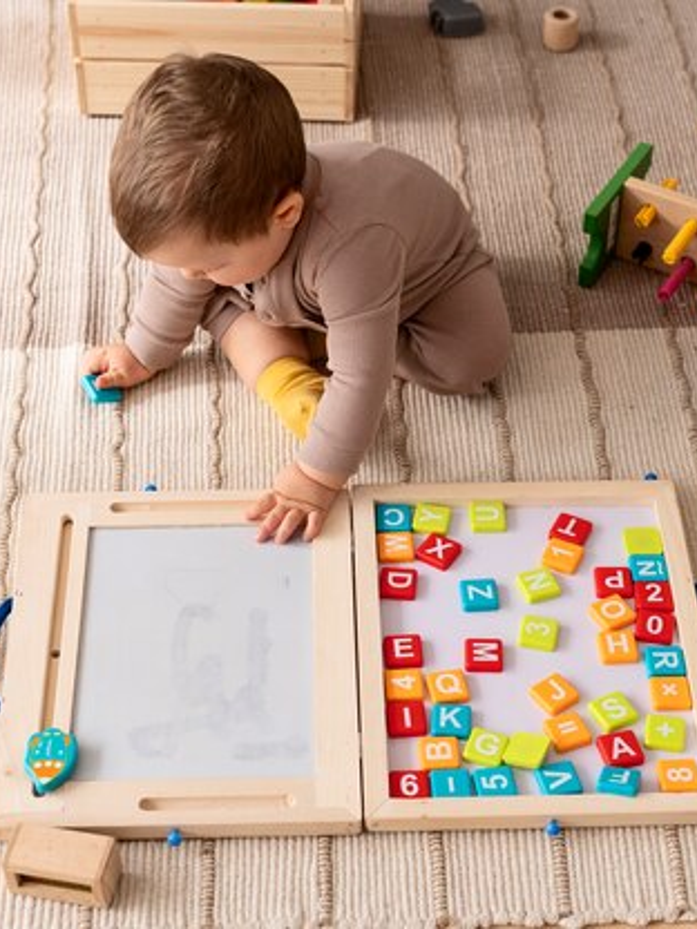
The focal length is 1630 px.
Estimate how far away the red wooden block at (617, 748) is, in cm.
120.0
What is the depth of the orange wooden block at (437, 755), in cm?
120.0
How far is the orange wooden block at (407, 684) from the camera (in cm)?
124.0
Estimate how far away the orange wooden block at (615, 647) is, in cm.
126.2
